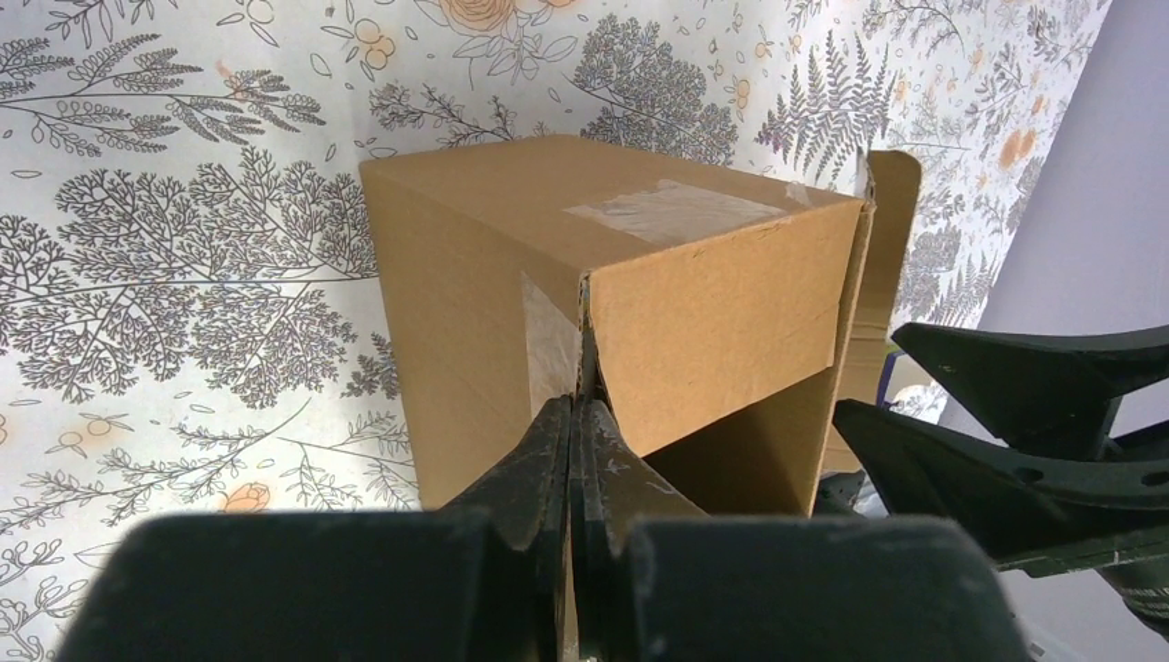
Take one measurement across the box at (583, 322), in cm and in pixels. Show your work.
Actual span ~ 18.4 cm
Opposite edges: (389, 320), (848, 327)
Apparent span = sqrt((848 - 389)**2 + (327 - 320)**2) = 459 px
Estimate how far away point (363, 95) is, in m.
0.23
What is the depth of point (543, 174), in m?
0.21
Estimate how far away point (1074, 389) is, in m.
0.27
